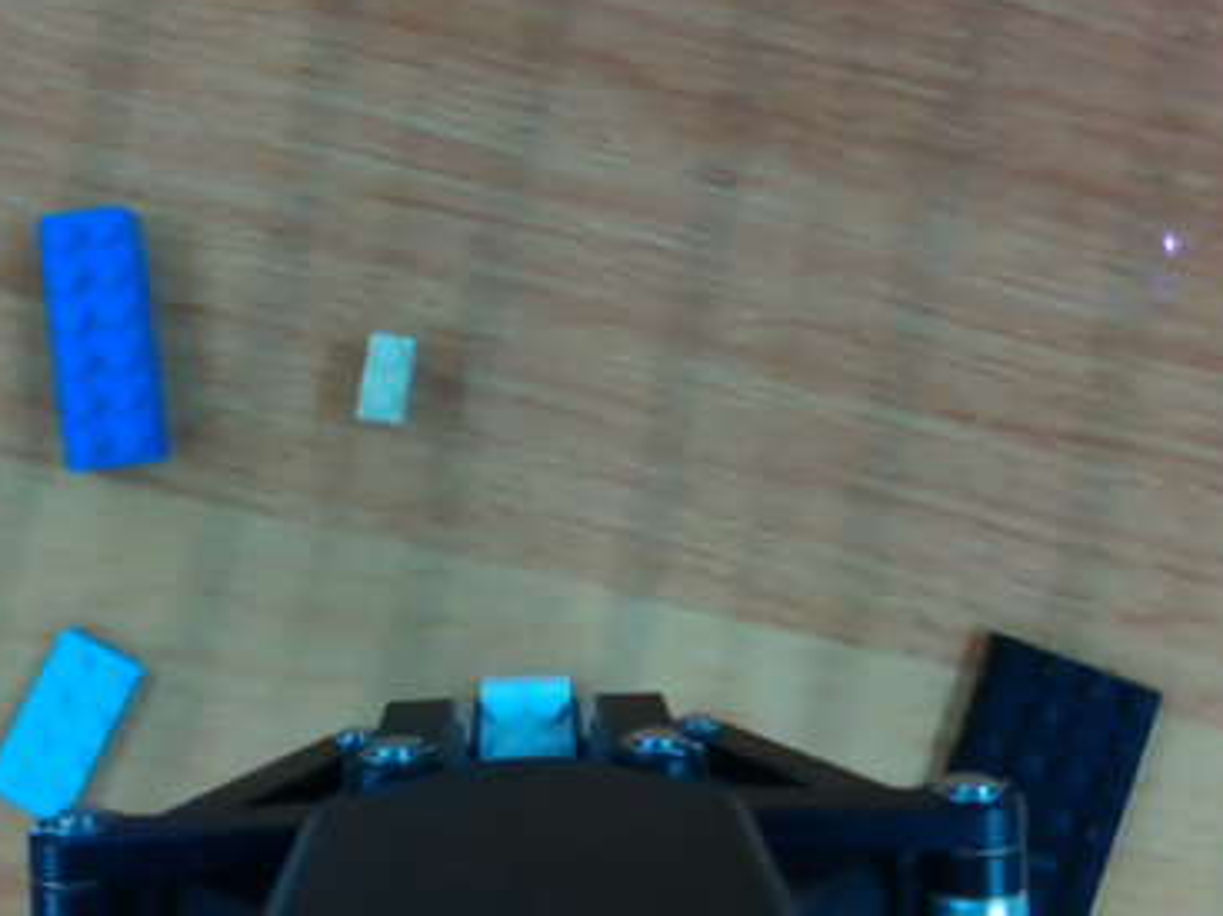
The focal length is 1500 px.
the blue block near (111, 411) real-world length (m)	0.048
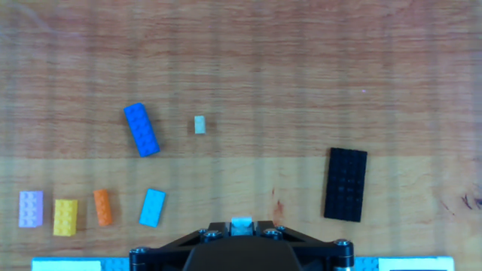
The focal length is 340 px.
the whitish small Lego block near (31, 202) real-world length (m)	0.032
